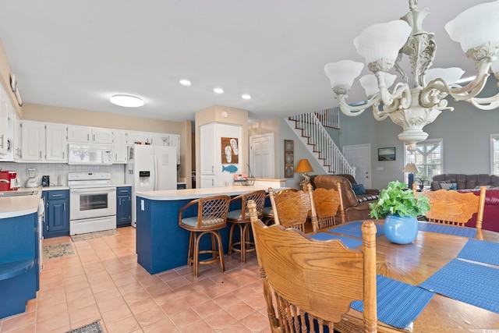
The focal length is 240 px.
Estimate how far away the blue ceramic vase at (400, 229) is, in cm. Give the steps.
Edge pixels: (383, 229), (418, 229)
Actual span ≈ 19.7 cm
Span in pixels = 418 - 383 = 35 px
Distance from the camera = focal length * actual span / span in pixels = 240 * 19.7 / 35 = 135.1 cm
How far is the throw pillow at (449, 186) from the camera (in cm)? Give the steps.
Edge pixels: (440, 186), (457, 186)
Actual span ≈ 35.4 cm
Span in pixels = 457 - 440 = 17 px
Distance from the camera = focal length * actual span / span in pixels = 240 * 35.4 / 17 = 499.8 cm
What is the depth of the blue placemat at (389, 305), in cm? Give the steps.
Edge pixels: (350, 306), (434, 293)
Actual span ≈ 28.3 cm
Span in pixels = sqrt((434 - 350)^2 + (306 - 293)^2) = 85 px
Distance from the camera = focal length * actual span / span in pixels = 240 * 28.3 / 85 = 79.9 cm
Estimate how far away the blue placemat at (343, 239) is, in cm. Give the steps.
Edge pixels: (313, 234), (361, 245)
Actual span ≈ 30.2 cm
Span in pixels = sqrt((361 - 313)^2 + (245 - 234)^2) = 49 px
Distance from the camera = focal length * actual span / span in pixels = 240 * 30.2 / 49 = 147.9 cm
